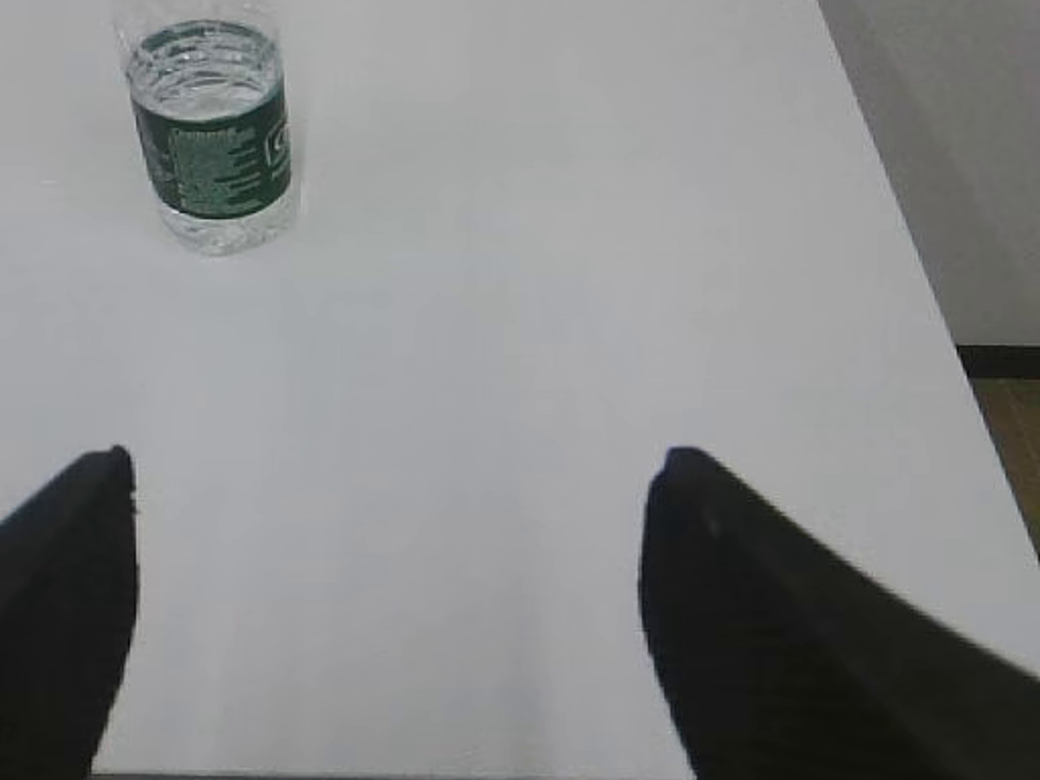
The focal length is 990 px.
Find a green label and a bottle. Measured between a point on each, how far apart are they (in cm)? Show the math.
Green label: at (224, 167), depth ≈ 38.0 cm
Bottle: at (193, 21), depth ≈ 34.7 cm
Offset across the image ≈ 4.8 cm
Depth offset = 38.0 - 34.7 = 3.3 cm
Straight-line distance = √(offset across the image² + depth offset²) = √(4.8² + 3.3²) = 5.8 cm
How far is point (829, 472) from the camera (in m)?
0.370
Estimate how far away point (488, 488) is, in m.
0.363
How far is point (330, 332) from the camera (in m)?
0.404
